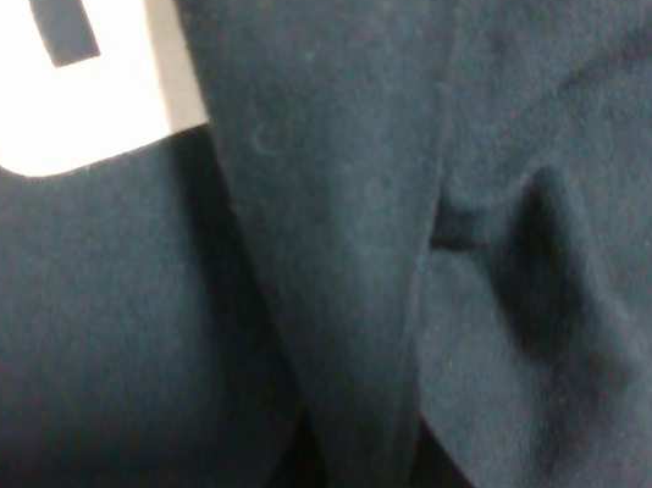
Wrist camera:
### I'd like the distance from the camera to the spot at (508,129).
0.137 metres

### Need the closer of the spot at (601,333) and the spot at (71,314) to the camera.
The spot at (71,314)

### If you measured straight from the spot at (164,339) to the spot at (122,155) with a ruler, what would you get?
0.032 metres

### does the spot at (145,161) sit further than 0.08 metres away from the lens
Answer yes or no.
Yes

